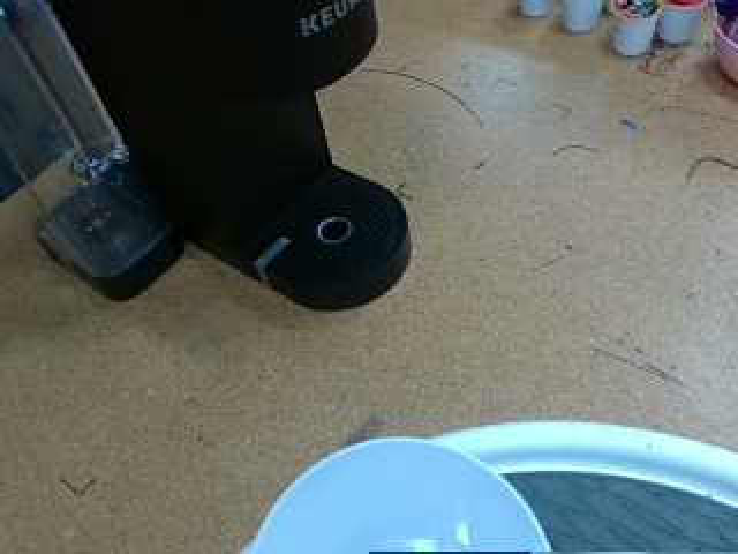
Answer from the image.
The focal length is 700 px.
1. Hey, which is nearer the camera, pixel (582, 467) or pixel (510, 372)?
pixel (582, 467)
2. Given pixel (54, 289) and pixel (492, 421), return the one farther from the camera.
pixel (54, 289)
3. What's the depth of pixel (319, 469) in this frame?
18.2 cm
4. What depth does the camera see pixel (74, 162) at?
47.5 cm
5. How far do you reckon pixel (319, 469) is from pixel (582, 467)?
11.7 cm
6. How far off is pixel (324, 435) from whoever took this picture?
47.5 cm
7. Estimate how far pixel (510, 372) lies from pixel (74, 162) in the physical scene.
32.7 cm
